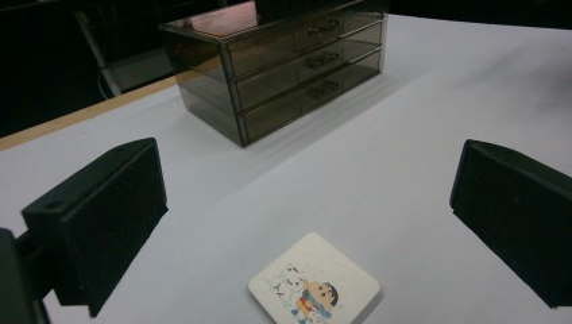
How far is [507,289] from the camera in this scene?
161 mm

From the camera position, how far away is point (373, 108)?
1.101ft

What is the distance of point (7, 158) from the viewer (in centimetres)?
33.6

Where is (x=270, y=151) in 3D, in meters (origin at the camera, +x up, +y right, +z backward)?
(0.010, -0.016, -0.290)

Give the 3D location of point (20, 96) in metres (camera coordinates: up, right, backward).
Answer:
(0.292, -1.177, -1.290)

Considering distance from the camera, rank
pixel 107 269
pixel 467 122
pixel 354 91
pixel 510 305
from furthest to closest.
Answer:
pixel 354 91 > pixel 467 122 > pixel 510 305 > pixel 107 269

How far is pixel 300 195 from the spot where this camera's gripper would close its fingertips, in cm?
12.9

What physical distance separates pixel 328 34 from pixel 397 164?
15.5 centimetres

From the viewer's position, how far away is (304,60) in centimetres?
30.0

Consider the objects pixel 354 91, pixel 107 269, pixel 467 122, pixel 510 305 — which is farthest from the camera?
pixel 354 91

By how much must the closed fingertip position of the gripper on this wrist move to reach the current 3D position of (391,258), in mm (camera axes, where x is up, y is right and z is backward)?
(-59, 57, -72)

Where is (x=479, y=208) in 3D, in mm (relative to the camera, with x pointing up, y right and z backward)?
(-11, 48, -72)

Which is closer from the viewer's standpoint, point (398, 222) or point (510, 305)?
point (510, 305)

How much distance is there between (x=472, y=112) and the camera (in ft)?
1.01

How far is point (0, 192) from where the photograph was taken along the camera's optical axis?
0.28m

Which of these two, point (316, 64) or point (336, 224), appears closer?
point (336, 224)

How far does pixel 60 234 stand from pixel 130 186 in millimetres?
21

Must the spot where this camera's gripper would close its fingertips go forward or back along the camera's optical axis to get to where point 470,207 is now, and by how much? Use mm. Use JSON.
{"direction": "back", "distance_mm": 36}

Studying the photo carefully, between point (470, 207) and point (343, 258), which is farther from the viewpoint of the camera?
point (343, 258)

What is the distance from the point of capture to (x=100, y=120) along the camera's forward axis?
1.272 ft

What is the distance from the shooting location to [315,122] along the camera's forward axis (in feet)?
1.06

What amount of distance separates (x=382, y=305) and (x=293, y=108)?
21.4 centimetres

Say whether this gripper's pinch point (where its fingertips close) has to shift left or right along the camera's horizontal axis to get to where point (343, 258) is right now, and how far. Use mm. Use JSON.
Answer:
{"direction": "right", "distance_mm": 26}

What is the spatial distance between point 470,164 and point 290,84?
246 millimetres

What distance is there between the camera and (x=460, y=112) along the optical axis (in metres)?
0.31

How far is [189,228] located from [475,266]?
0.19 metres

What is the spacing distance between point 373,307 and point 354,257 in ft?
0.11
